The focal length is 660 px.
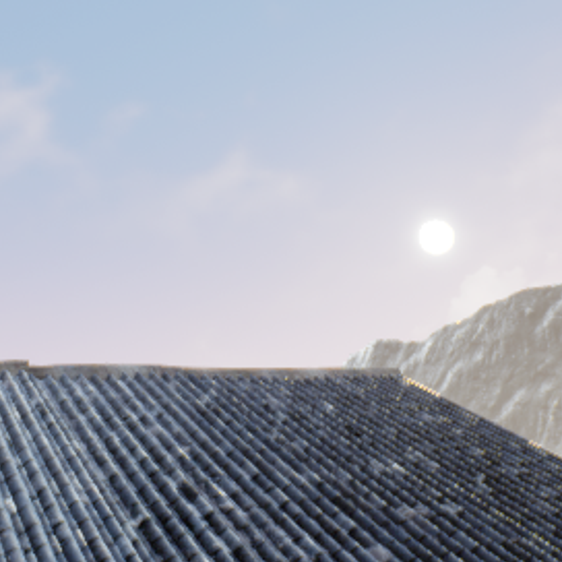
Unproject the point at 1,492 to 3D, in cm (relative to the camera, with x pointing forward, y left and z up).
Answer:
(533, 215, -156)

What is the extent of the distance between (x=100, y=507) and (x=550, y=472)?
17.6 ft

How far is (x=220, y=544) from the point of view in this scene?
5.27 metres

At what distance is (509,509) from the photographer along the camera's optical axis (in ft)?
22.9

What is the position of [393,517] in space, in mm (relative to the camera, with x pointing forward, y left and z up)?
(6352, -971, -2012)

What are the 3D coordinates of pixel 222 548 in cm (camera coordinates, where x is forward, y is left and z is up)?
(522, 45, -188)

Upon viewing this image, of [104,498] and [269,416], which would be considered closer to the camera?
[104,498]

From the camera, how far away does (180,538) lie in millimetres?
5277

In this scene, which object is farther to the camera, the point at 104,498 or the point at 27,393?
the point at 27,393

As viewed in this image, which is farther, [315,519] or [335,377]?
[335,377]

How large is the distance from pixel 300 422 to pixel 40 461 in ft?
10.5

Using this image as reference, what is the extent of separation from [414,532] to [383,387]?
4.18 m

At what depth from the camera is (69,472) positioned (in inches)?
229

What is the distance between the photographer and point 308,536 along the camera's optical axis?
5772 mm

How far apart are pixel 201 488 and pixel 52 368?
2815mm

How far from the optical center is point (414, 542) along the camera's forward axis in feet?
19.5

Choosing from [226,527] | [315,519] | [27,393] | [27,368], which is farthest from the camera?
[27,368]

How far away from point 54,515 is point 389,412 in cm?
505

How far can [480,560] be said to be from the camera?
19.3 ft

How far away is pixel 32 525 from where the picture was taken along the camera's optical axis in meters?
4.92

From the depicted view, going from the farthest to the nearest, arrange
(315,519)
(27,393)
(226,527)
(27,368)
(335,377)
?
(335,377)
(27,368)
(27,393)
(315,519)
(226,527)

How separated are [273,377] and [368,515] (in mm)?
3548

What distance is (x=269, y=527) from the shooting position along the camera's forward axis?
5.67 meters
